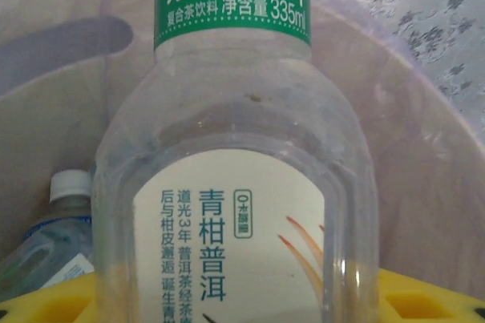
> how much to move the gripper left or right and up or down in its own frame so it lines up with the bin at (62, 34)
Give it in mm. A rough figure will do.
94 millimetres left; 60 millimetres up
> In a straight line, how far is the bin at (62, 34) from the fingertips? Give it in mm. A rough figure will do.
156 millimetres
